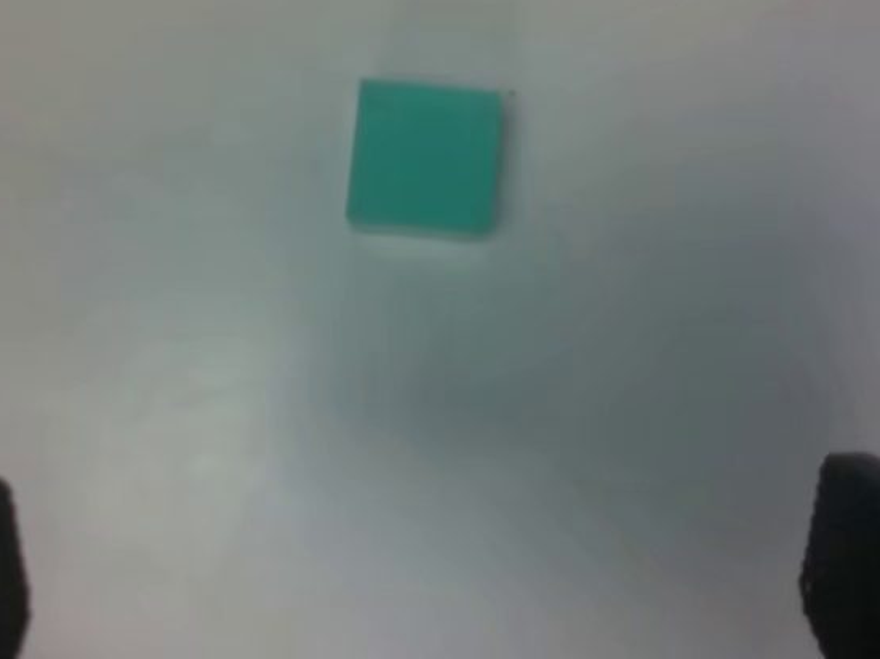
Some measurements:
After going 40 cm forward, am I still short of the green block at (426,139)?
Answer:
no
From the wrist camera, does the green block at (426,139) show up left or right of the gripper?
Answer:
Right!
